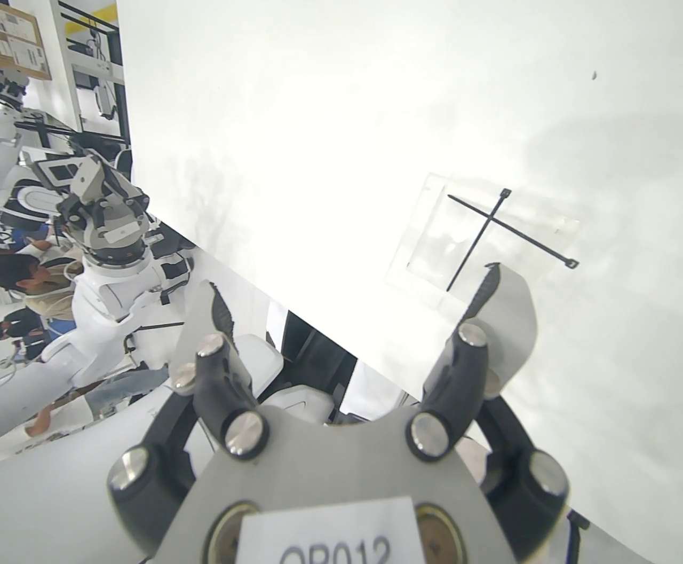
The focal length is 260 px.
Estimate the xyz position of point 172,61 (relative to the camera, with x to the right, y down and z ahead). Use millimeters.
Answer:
(-288, -340, 389)

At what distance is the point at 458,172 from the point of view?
194 millimetres

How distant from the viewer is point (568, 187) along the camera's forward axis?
0.523 ft

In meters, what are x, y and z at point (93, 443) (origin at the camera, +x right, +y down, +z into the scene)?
(-0.387, 0.266, 0.356)

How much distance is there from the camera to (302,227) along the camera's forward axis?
0.302 m

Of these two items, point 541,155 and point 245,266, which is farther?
point 245,266

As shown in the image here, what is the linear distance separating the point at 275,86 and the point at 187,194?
0.961ft

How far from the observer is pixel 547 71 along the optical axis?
15.4cm

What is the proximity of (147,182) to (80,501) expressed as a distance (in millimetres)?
575

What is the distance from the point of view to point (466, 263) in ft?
0.670

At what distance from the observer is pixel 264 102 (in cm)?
29.6

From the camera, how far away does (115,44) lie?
5.615 feet

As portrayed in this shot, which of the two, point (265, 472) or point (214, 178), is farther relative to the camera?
point (214, 178)

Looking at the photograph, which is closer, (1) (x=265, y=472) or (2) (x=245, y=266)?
(1) (x=265, y=472)

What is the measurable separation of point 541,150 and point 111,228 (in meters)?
0.447

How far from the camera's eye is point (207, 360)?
0.247 ft

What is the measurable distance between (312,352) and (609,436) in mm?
786
